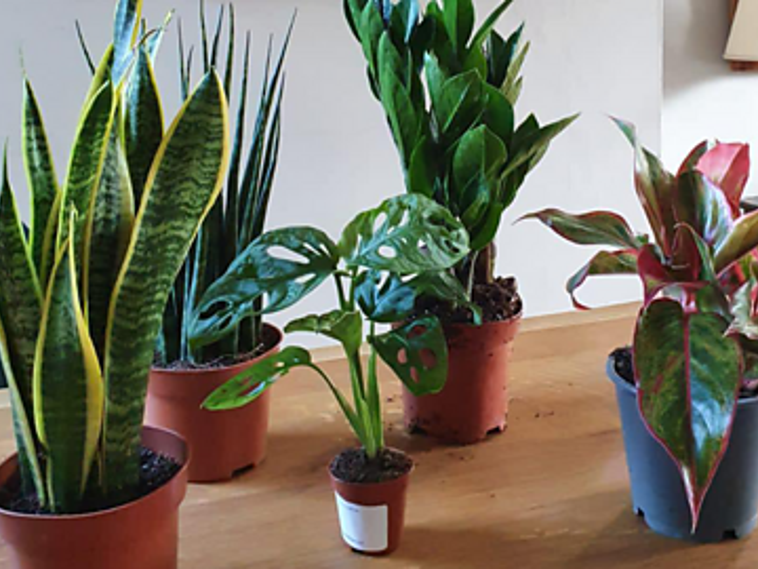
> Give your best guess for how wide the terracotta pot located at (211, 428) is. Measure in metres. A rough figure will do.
0.12 m
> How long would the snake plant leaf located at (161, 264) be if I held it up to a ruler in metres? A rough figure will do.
0.29 m
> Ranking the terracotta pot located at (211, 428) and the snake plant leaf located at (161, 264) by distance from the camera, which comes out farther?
The terracotta pot
